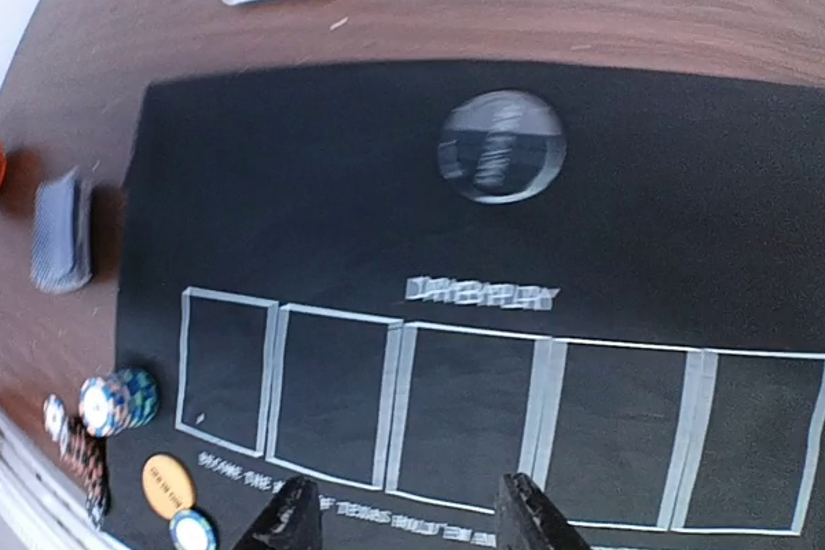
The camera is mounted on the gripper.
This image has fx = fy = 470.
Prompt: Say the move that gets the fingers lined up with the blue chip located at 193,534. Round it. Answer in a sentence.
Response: The alignment correction needed for the blue chip located at 193,534 in the gripper frame is 14 cm left and 19 cm down.

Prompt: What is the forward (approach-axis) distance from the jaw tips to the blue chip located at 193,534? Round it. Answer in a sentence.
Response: Looking down the gripper's axis, the fingertips are behind the blue chip located at 193,534 by 10 cm.

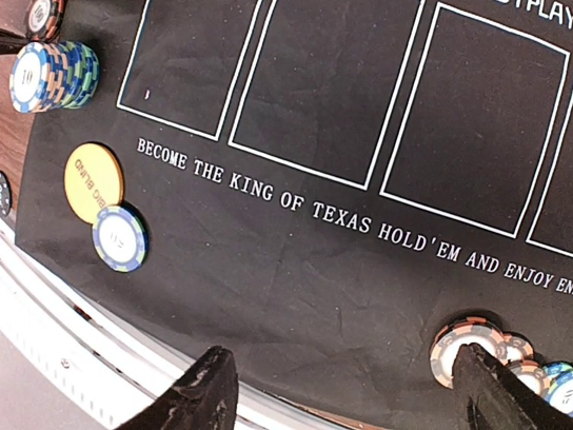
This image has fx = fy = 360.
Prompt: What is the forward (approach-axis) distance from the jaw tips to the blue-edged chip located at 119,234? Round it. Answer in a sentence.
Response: Looking down the gripper's axis, the fingertips are behind the blue-edged chip located at 119,234 by 9 cm.

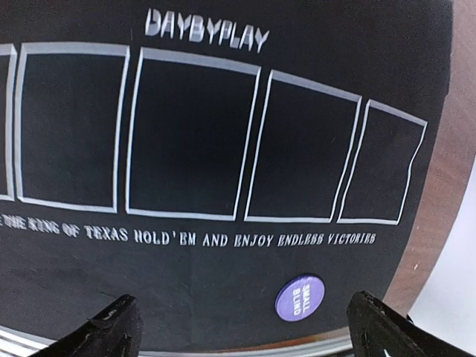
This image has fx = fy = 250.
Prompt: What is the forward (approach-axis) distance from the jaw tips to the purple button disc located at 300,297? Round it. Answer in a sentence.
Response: Looking down the gripper's axis, the fingertips are behind the purple button disc located at 300,297 by 8 cm.

